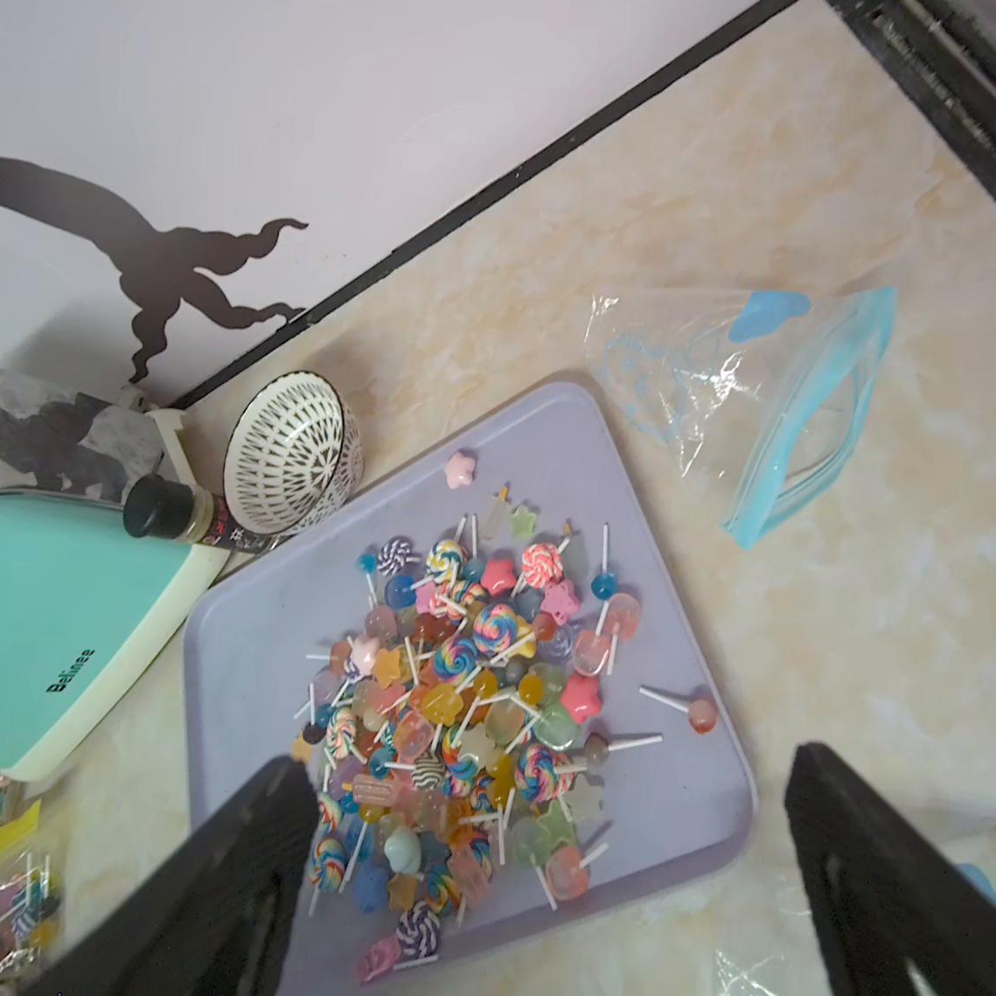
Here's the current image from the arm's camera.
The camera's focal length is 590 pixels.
How far left or right should I steer the arm to line up with the candies at pixel <456, 699>? Answer in millimetres.
Left by 59 mm
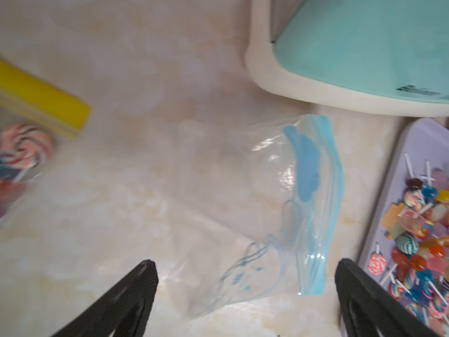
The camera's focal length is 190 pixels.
How far left or right should I steer the arm to line up with the emptied ziploc bag at pixel <263, 192>? Answer in millimetres.
Right by 20 mm
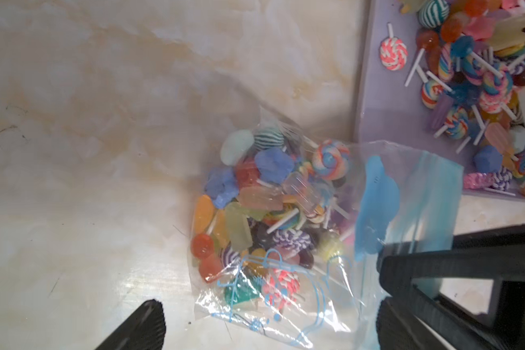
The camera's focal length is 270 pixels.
How far left or right should I steer the arm to line up with the blue-zip ziploc bag at pixel <316, 298>? Answer in millimetres.
Right by 29 mm
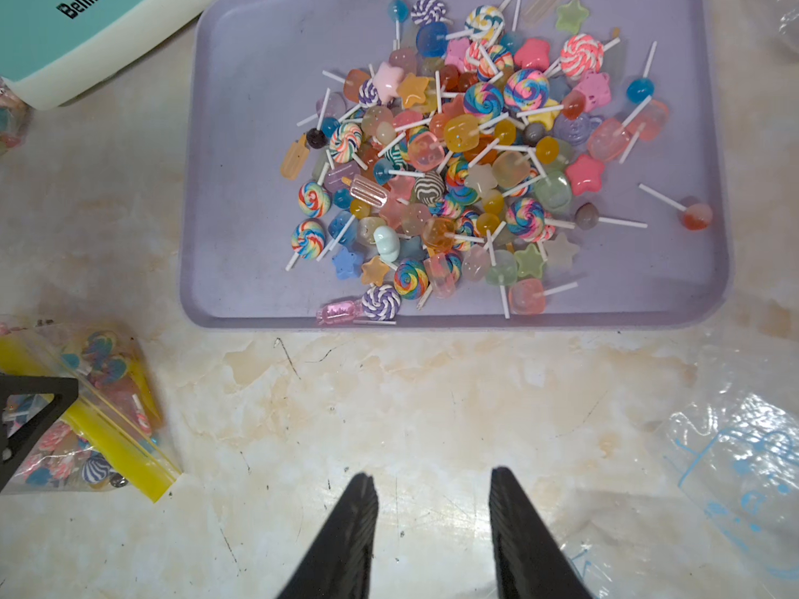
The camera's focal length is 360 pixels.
How far left or right should I steer the arm to line up with the lilac tray at pixel <241, 143>? Answer in millimetres.
Left by 165 mm
